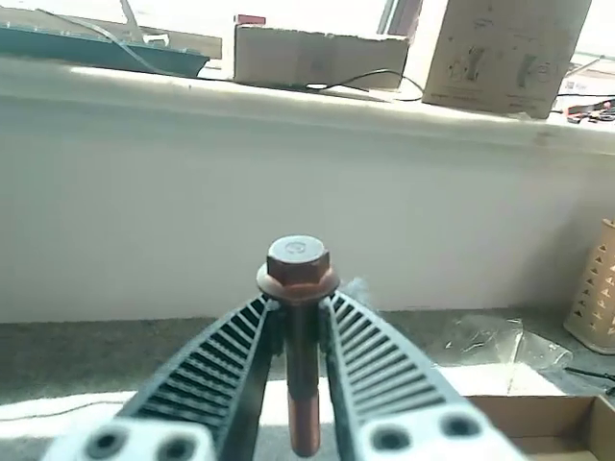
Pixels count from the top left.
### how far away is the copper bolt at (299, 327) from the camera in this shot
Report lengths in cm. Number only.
11.9

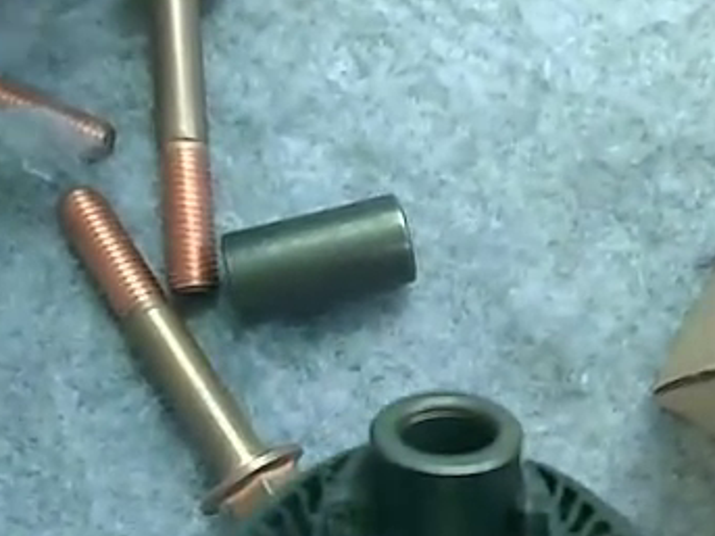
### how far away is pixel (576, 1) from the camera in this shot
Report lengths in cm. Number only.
20.0

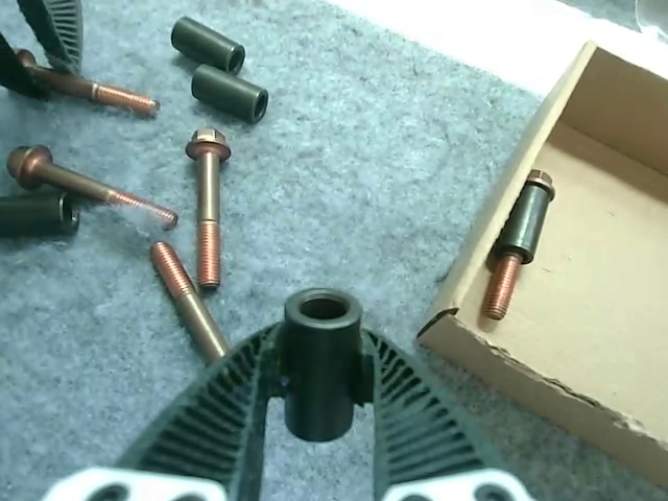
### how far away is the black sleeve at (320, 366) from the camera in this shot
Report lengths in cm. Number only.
11.1

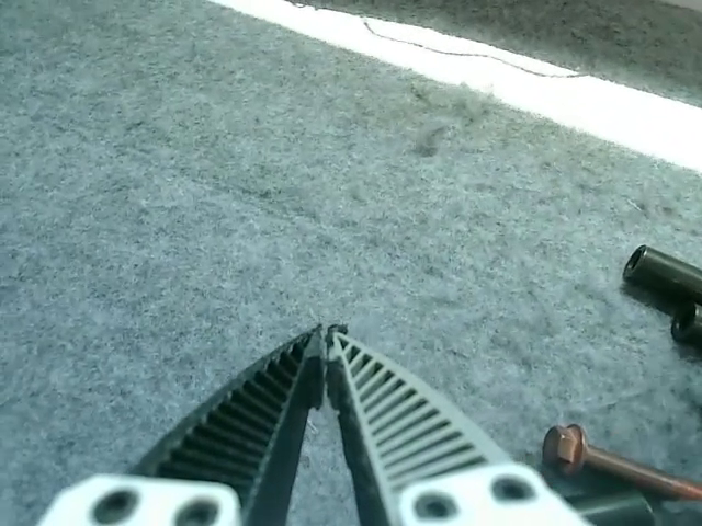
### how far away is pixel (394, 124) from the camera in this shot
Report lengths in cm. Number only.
29.0

